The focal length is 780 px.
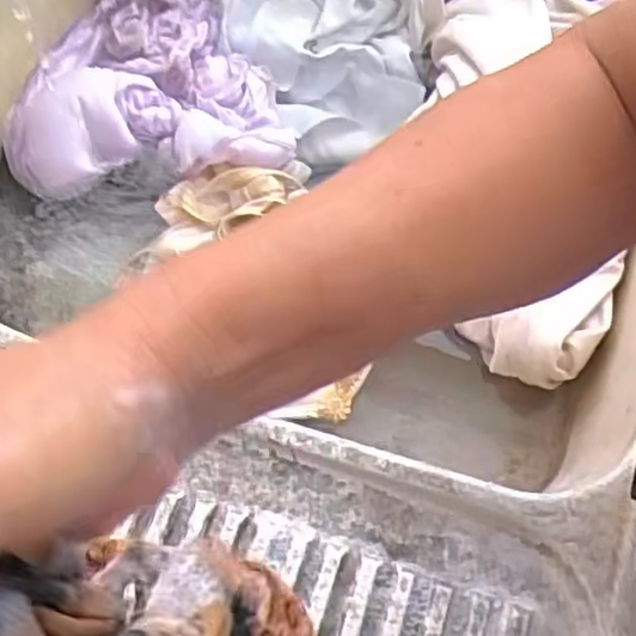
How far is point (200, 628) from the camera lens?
10.99 inches

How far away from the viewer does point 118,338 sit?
184 mm

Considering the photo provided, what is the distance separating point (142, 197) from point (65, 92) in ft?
0.32

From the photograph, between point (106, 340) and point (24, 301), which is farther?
point (24, 301)

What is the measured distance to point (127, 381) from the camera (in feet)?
0.59

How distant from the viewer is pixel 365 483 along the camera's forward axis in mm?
417

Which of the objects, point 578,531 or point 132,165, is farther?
point 132,165

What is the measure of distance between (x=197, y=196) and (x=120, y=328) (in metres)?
0.43

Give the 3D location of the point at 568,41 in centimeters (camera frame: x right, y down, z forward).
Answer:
(8.6, -9.5, 27.0)

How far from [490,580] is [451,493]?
1.79 inches

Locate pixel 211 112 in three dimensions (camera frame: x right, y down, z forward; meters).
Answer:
(-0.085, -0.162, 0.619)

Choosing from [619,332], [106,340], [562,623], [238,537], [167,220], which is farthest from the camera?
[167,220]

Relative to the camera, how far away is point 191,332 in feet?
0.64

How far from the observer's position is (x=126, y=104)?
61.8 cm

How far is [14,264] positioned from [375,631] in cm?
40.1

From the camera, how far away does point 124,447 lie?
0.573 feet

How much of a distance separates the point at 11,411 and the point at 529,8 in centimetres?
57.9

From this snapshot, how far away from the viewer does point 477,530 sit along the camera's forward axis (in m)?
0.40

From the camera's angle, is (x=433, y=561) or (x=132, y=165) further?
(x=132, y=165)

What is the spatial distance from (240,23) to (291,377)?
20.87 inches

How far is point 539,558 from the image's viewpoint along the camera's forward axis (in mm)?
387

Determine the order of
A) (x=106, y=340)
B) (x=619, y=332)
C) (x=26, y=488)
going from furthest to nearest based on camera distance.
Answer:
(x=619, y=332)
(x=106, y=340)
(x=26, y=488)

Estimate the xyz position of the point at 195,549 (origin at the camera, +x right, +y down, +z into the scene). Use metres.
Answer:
(-0.049, 0.093, 0.315)
